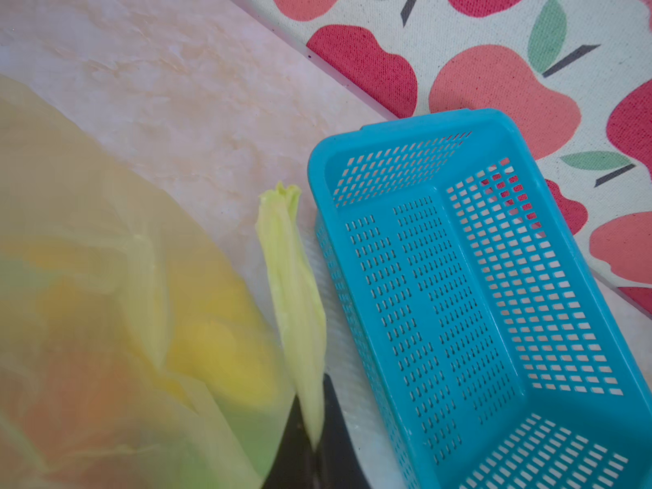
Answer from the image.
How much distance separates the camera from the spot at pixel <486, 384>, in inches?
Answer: 13.4 in
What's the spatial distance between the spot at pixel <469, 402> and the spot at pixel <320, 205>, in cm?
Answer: 28.7 cm
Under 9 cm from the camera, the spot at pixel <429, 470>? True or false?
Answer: False
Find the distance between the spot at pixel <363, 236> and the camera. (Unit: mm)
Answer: 324 mm
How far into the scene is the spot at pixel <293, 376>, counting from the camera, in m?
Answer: 0.084 m
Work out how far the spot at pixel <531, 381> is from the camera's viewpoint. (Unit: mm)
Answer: 351 mm
